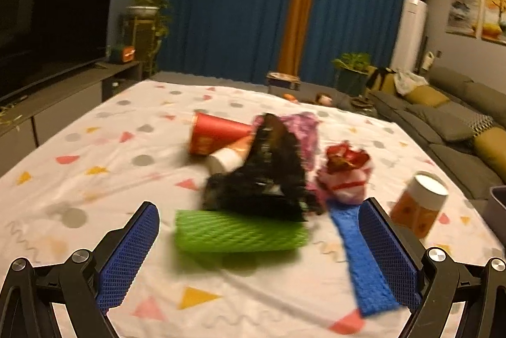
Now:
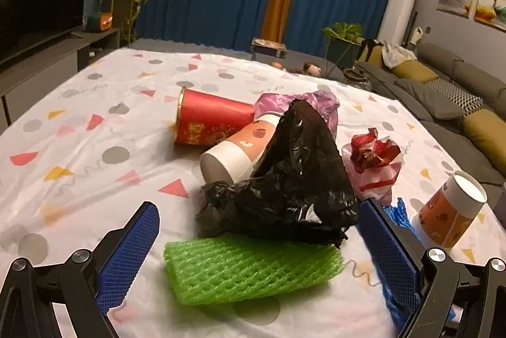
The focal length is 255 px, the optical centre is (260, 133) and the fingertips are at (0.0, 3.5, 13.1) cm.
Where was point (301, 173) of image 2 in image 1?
[268, 161]
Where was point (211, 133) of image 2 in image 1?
[217, 145]
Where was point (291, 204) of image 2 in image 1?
[260, 181]
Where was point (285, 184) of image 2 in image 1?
[256, 168]
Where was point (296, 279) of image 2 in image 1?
[266, 241]
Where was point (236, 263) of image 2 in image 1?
[224, 227]
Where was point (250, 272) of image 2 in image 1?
[234, 235]
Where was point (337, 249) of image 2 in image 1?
[304, 226]
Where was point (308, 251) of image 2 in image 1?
[279, 225]
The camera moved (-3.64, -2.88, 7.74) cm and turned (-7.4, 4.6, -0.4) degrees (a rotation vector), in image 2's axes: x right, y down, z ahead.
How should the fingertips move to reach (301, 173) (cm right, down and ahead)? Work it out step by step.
Match in image 1: (268, 161)
Lens distortion: small
With the camera's turn undone = (268, 161) rotated by (7.4, -4.6, 0.4) degrees = (247, 128)
Disparity in x = 247 − 301 = -54 px
Pixels from centre = 247 − 260 = -13 px
Depth = (focal length × move right − pixels from centre × move ahead) ÷ disparity = (255 × (-3.64) − (-13) × 7.74) ÷ (-54) = (-928.2 − (-100.62)) ÷ (-54) = -827.58 ÷ (-54) = 15.3 cm
Right of the camera = (x − centre x) × depth ÷ focal length = (301 − 260) × 15.3 ÷ 255 = 2.5 cm
Down from the camera = (y − centre y) × depth ÷ focal length = (173 − 133) × 15.3 ÷ 255 = 2.4 cm
Offset = (right, down, depth) − fingertips = (2.5, 2.4, 15.3) − (0.0, 3.5, 13.1) = (2.5, -1.1, 2.2) cm
Between the fingers? no
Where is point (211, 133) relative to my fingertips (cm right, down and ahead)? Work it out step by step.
Match in image 1: (217, 145)
Lens distortion: small
With the camera's turn undone = (217, 145) rotated by (7.4, -4.6, 0.4) degrees = (195, 112)
Disparity in y = 112 − 133 = -21 px
Pixels from centre = 112 − 133 = -21 px
Depth = (focal length × move down − pixels from centre × move ahead) ÷ disparity = (255 × (-2.88) − (-21) × 7.74) ÷ (-21) = (-734.4 − (-162.54)) ÷ (-21) = -571.86 ÷ (-21) = 27.2 cm
Right of the camera = (x − centre x) × depth ÷ focal length = (211 − 260) × 27.2 ÷ 255 = -5.2 cm
Down from the camera = (y − centre y) × depth ÷ focal length = (133 − 133) × 27.2 ÷ 255 = 0.0 cm
Offset = (right, down, depth) − fingertips = (-5.2, 0.0, 27.2) − (0.0, 3.5, 13.1) = (-5.2, -3.5, 14.1) cm
Between the fingers? no
